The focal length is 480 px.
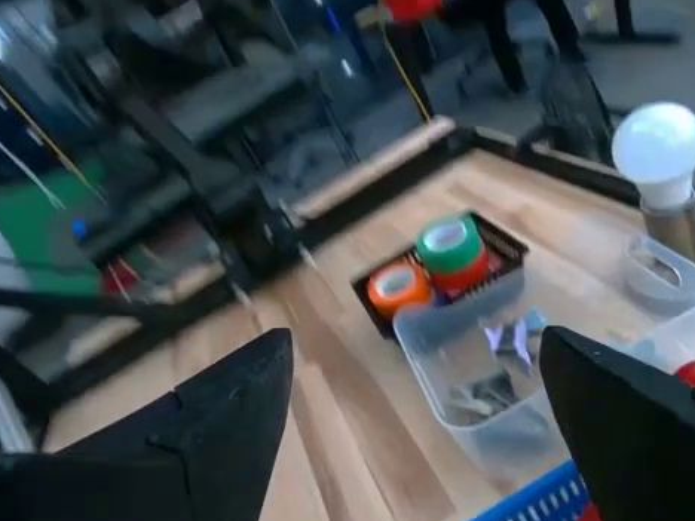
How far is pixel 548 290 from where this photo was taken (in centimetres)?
45.2

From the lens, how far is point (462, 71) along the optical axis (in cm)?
344.4

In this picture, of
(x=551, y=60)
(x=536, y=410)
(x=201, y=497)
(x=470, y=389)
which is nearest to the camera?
(x=201, y=497)

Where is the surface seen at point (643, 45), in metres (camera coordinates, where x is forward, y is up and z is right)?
(2.634, 1.234, 1.695)

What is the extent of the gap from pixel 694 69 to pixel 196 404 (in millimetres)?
2889

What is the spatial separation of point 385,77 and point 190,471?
3.760 m

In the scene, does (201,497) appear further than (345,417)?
No

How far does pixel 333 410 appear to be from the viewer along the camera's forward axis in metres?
0.461

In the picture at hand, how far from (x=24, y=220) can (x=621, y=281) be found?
3621 millimetres

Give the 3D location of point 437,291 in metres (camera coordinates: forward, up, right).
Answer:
(0.479, -0.031, 0.091)

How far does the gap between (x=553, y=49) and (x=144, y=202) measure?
269.5cm

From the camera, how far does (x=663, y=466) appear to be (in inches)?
2.61

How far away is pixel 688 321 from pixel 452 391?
0.612ft

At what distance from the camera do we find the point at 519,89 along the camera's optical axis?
2.925m

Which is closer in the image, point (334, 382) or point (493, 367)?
point (493, 367)

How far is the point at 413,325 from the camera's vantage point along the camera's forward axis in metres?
0.408

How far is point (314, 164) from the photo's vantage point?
3381 millimetres

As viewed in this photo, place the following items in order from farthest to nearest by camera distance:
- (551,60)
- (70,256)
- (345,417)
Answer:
(551,60)
(70,256)
(345,417)

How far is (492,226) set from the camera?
48.1 centimetres

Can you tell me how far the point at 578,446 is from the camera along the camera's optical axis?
0.292 ft

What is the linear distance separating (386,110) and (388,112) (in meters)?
0.051

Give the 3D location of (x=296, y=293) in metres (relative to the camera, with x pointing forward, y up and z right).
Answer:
(0.650, -0.043, -0.067)

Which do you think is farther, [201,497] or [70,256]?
[70,256]
